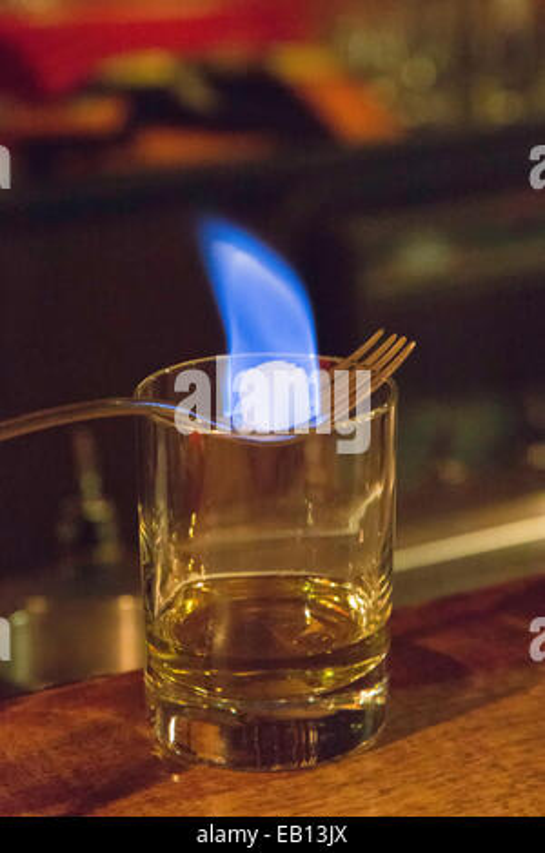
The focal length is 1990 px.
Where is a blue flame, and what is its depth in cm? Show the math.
Location: (258, 300)
Edge pixels: (211, 216), (317, 412)
Span in the image = sqrt((317 - 211)^2 + (412 - 216)^2) = 223 px
Real span ≈ 6.9 cm
Depth = focal length * real span / span in the image = 1990 * 6.9 / 223 = 61.6 cm
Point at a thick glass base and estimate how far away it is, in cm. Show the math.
Location: (267, 726)
Edge pixels: (155, 734), (384, 719)
Span in the image = sqrt((384 - 155)^2 + (734 - 719)^2) = 229 px
Real span ≈ 6.6 cm
Depth = focal length * real span / span in the image = 1990 * 6.6 / 229 = 57.4 cm
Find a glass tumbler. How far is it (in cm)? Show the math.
Location: (264, 585)
Edge pixels: (227, 360), (271, 766)
Span in the image = sqrt((271 - 227)^2 + (766 - 360)^2) = 408 px
Real span ≈ 12.0 cm
Depth = focal length * real span / span in the image = 1990 * 12.0 / 408 = 58.5 cm
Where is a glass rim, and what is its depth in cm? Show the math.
Location: (267, 354)
Edge pixels: (140, 380), (396, 389)
Span in the image = sqrt((396 - 140)^2 + (389 - 380)^2) = 256 px
Real span ≈ 7.5 cm
Depth = focal length * real span / span in the image = 1990 * 7.5 / 256 = 58.3 cm
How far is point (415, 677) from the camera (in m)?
0.620
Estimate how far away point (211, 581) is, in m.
0.593
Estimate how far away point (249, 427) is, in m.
0.569
